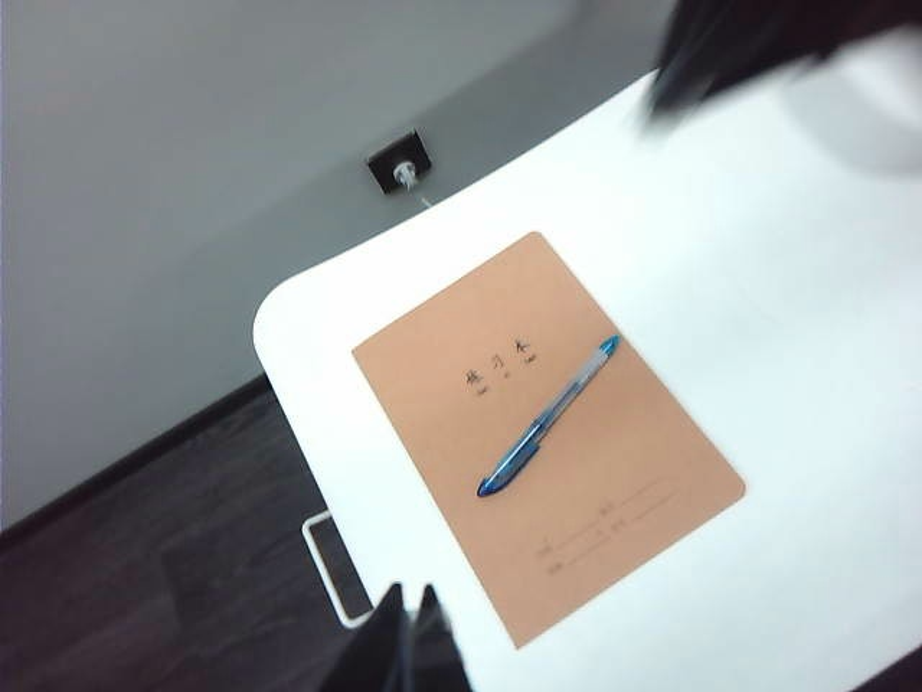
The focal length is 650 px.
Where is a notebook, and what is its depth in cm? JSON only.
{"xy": [431, 389], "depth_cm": 49.9}
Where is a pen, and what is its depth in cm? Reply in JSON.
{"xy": [549, 417], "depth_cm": 46.6}
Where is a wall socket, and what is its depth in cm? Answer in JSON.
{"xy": [396, 157], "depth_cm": 98.7}
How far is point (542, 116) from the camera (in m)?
1.08
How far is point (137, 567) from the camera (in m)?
1.26
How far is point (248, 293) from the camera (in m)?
1.08
